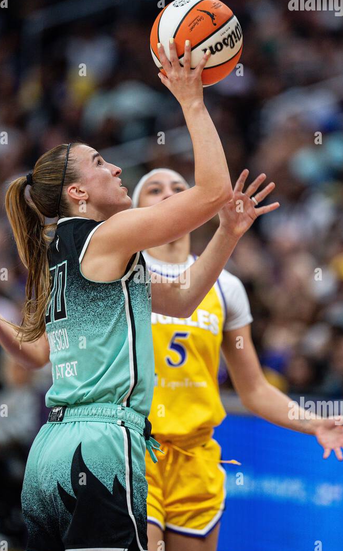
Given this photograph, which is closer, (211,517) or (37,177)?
(37,177)

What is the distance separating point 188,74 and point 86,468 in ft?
4.55

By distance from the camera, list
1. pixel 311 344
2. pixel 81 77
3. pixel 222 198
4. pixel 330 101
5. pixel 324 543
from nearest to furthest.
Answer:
pixel 222 198
pixel 324 543
pixel 311 344
pixel 330 101
pixel 81 77

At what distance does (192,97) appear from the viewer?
327 centimetres

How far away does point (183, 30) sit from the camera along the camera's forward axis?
3.51 metres

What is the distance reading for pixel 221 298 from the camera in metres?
4.55

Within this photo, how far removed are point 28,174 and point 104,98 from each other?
312 inches

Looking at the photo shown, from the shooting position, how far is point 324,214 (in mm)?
8719

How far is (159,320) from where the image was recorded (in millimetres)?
4441

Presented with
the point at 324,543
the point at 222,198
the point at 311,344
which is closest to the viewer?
the point at 222,198

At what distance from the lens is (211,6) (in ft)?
11.9

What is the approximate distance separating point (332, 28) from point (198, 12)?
24.0 ft

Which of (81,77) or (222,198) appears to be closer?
(222,198)

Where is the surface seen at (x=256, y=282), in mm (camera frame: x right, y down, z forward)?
(758, 61, 8416)

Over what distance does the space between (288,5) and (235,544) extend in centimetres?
642

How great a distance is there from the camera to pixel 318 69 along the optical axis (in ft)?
33.1

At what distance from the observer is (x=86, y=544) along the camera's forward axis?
119 inches

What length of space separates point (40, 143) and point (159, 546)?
784 centimetres

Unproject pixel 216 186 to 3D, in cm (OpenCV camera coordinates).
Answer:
(15, -30, 316)

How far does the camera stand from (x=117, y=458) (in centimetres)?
310

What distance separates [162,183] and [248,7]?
706 cm

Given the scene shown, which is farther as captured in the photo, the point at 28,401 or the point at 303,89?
the point at 303,89

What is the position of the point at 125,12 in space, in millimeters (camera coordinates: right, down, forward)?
(-567, -3268, 11847)
